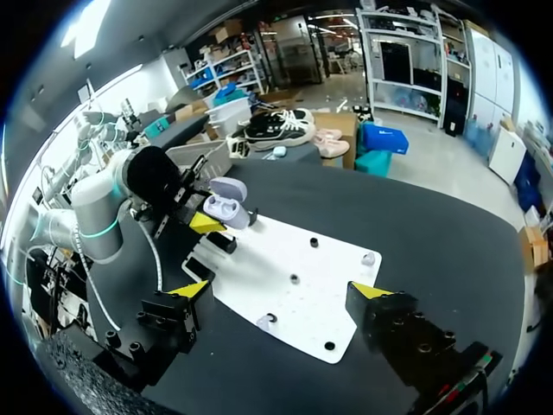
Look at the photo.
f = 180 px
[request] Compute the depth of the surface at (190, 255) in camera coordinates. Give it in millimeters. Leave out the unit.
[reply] 307
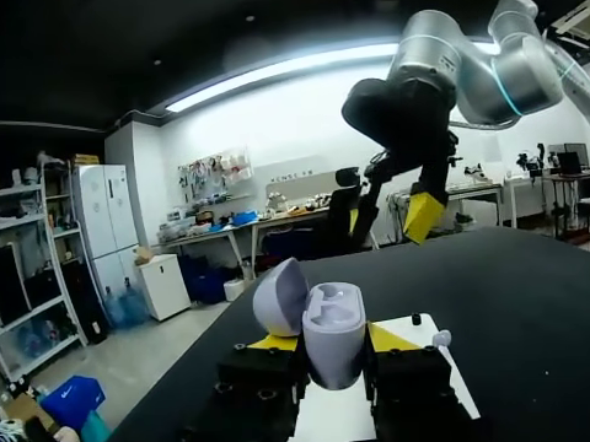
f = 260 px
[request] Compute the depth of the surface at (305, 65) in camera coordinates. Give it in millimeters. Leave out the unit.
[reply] 2615
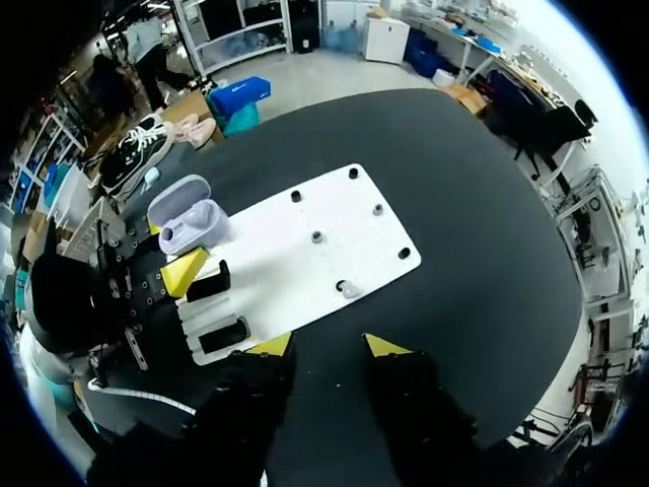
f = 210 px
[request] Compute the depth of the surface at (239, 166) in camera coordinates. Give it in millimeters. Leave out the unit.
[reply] 287
